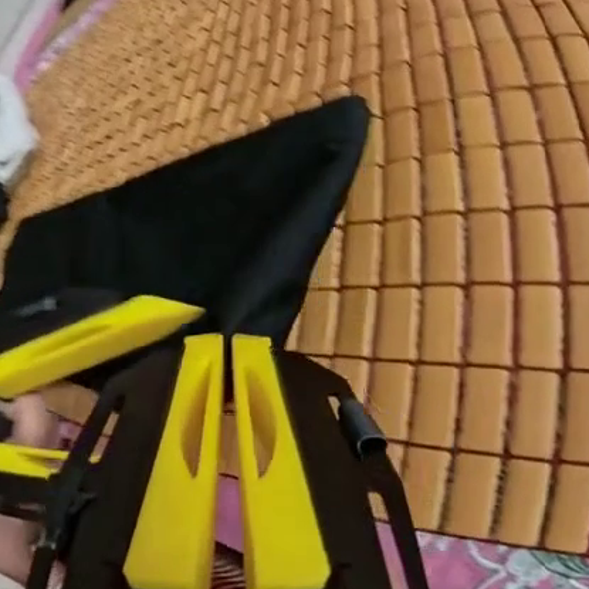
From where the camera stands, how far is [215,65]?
43.0 centimetres

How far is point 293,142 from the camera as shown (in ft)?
0.983

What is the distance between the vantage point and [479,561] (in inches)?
6.78

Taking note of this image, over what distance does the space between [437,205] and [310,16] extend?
280mm

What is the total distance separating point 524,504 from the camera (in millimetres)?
167

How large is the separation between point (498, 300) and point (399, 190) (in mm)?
95

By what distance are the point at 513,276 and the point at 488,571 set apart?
0.158 m

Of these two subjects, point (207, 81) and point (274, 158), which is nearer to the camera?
point (274, 158)

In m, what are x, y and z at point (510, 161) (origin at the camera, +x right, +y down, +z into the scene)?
(0.132, -0.082, 0.222)

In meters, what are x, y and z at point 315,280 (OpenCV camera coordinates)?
(0.014, -0.010, 0.271)

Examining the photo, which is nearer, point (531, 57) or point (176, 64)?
point (531, 57)

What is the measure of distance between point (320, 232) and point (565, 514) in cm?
21.7

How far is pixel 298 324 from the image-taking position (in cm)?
26.7

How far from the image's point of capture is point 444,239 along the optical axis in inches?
9.09

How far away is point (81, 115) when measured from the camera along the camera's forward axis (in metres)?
0.605

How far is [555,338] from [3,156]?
0.877m

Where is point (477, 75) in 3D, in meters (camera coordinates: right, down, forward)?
(0.131, -0.153, 0.246)

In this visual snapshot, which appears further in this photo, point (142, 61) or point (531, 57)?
point (142, 61)

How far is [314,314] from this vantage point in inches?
10.36

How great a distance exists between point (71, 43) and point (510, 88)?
3.631ft

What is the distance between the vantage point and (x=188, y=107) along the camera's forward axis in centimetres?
42.9

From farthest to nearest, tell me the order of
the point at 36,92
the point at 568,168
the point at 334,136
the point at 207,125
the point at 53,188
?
the point at 36,92, the point at 53,188, the point at 207,125, the point at 334,136, the point at 568,168

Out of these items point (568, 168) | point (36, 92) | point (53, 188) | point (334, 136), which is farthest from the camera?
point (36, 92)
